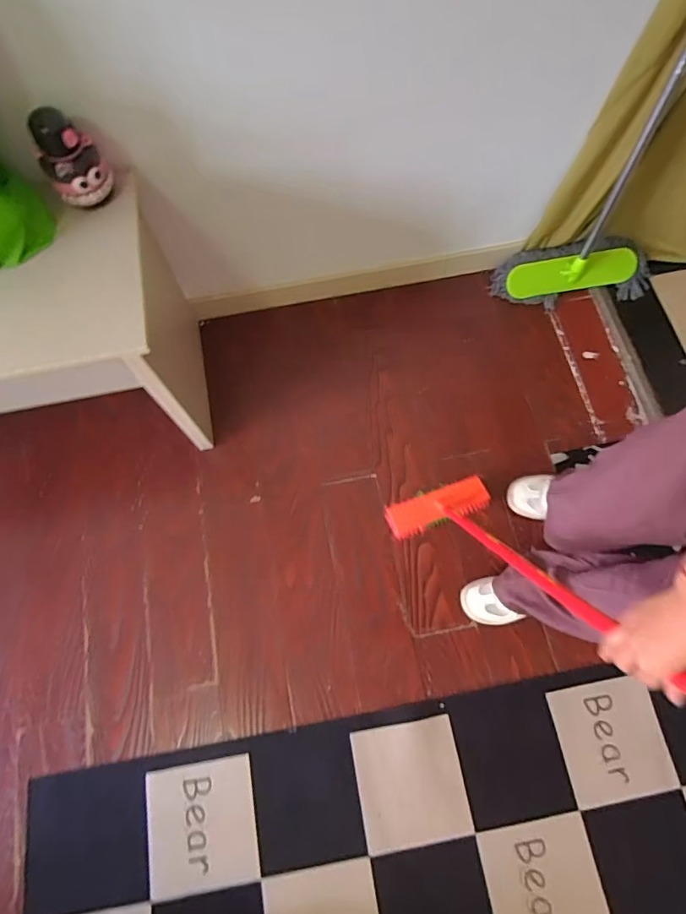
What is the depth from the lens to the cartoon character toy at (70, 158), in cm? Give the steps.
Edge pixels: (36, 108), (100, 205)
True size across the view ≈ 20.3 cm
Size in pixels = √((100 - 36)² + (205 - 108)²) = 116 px
Focal length ≈ 470 px
Distance = focal length × true size / size in pixels = 470 × 20.3 / 116 = 82.2 cm
